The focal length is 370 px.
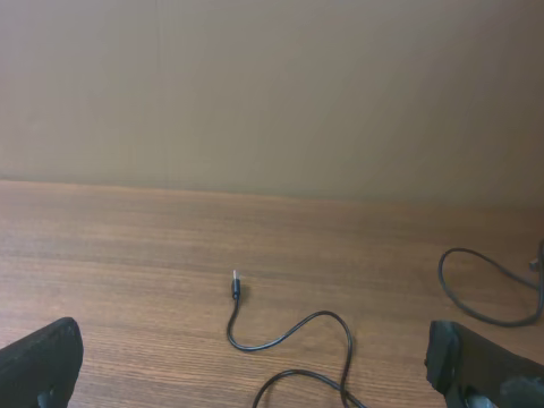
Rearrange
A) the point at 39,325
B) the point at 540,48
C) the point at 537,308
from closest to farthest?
the point at 39,325
the point at 537,308
the point at 540,48

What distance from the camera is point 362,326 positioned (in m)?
0.364

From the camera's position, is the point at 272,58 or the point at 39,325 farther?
the point at 272,58

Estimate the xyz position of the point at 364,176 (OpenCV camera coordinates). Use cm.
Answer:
(15.7, -4.7, 63.3)

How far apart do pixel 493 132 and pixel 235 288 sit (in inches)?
18.95

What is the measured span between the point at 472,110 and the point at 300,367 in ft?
1.578

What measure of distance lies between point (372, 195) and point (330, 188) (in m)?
0.074

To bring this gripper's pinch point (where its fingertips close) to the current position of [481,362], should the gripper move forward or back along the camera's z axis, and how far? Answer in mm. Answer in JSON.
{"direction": "back", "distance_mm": 18}

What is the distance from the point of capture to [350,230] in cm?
53.9

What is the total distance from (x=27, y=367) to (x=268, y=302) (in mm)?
330

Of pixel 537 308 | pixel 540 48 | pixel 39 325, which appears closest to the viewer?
pixel 39 325

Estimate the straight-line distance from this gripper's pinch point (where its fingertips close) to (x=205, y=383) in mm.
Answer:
236

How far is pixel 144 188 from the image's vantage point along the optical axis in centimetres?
64.8

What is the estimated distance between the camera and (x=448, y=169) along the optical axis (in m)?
0.619

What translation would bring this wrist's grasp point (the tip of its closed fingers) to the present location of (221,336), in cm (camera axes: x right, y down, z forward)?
(-4.5, 9.0, 25.0)

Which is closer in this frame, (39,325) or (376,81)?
(39,325)

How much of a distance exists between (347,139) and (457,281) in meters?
0.278

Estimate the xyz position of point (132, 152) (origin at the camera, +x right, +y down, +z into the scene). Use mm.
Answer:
(-248, -91, 641)

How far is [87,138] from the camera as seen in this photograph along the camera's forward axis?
0.635 metres

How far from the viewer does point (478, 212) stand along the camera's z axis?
613 millimetres

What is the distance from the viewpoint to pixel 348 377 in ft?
1.015

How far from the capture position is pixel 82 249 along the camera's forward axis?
1.523 ft

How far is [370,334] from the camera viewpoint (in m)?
0.355

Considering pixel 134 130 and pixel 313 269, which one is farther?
pixel 134 130

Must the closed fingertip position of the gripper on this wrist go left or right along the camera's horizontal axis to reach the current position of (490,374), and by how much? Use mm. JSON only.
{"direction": "right", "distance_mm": 47}

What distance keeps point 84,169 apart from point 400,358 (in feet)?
1.966

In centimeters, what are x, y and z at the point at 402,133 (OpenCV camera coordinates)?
(21.1, -11.4, 59.8)
